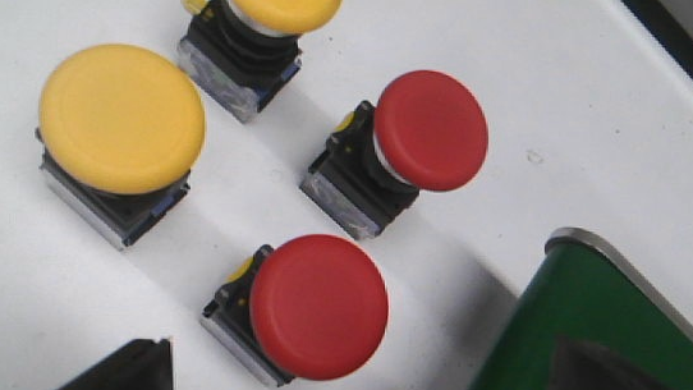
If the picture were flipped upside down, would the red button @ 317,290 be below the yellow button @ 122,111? no
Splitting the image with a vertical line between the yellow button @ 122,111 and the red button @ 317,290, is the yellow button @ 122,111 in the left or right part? left
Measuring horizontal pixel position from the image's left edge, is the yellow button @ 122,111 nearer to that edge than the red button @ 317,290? yes
